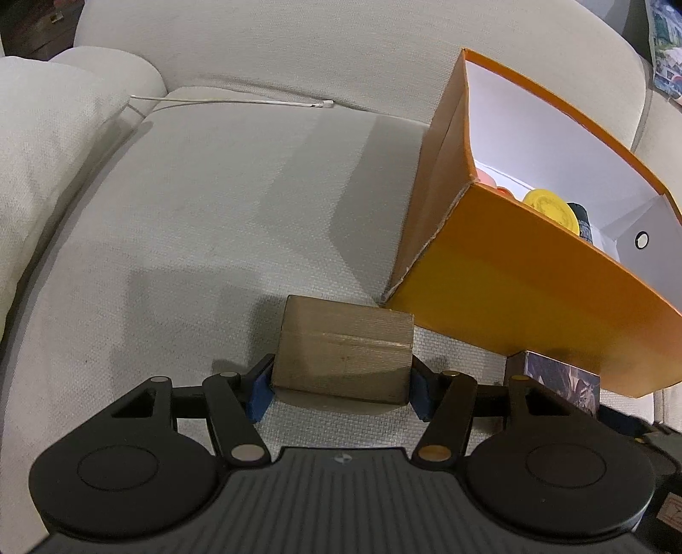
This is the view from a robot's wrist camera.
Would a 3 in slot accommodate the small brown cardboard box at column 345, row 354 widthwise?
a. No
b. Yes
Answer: b.
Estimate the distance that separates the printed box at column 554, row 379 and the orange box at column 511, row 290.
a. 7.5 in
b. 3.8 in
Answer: b.
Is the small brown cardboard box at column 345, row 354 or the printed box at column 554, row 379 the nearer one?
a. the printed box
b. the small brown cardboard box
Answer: b.
